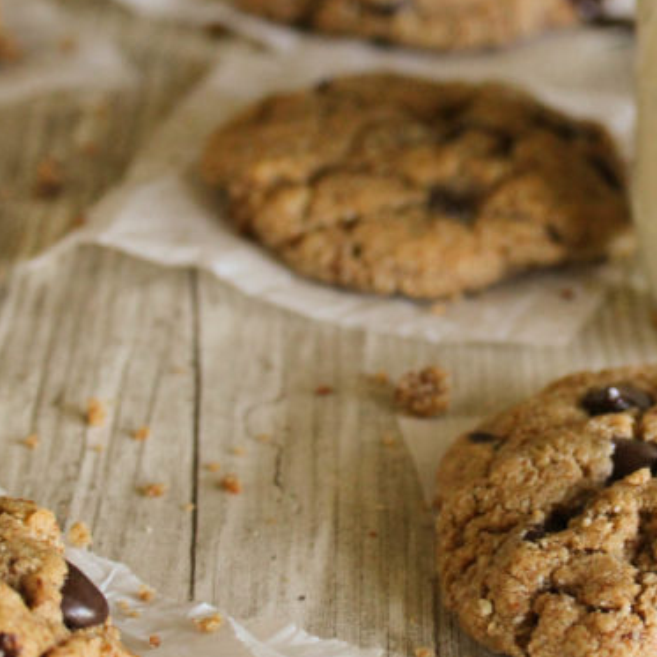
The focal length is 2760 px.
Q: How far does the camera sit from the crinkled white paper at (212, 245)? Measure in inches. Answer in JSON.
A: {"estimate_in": 17.7}
